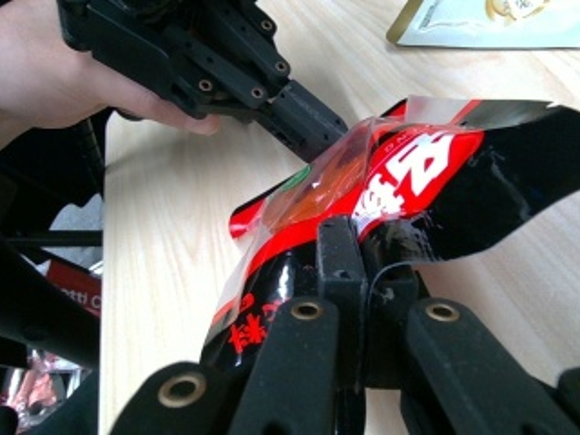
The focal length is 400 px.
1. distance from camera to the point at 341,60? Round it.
24 cm
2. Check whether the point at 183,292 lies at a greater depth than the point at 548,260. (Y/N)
Y
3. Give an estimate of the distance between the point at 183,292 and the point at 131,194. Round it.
11 cm
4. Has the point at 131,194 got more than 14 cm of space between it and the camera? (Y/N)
Y
